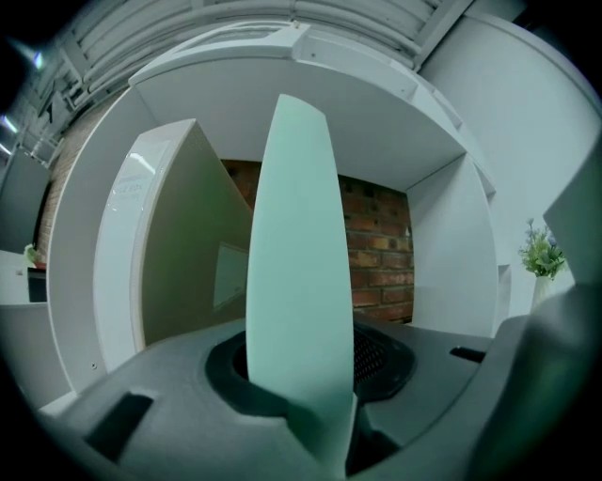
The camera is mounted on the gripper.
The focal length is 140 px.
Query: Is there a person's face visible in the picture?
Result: No, there isn't.
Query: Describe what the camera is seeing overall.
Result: A wide, rounded view looks past a pale upright piece in the foreground toward a white box-like enclosure with an opening behind it. A box-shaped object with a glossy white side stands to the left, and a plant is off to the right. Pale beams or pipes run across the ceiling above.
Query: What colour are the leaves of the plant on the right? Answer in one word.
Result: Green
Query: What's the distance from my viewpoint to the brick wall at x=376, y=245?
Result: approximately 42.9 cm
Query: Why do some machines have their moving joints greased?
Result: Grease reduces friction and wear between the parts that rub together.
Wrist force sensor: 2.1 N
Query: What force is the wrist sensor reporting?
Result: The wrist sensor is reporting a force of 2.1 N.
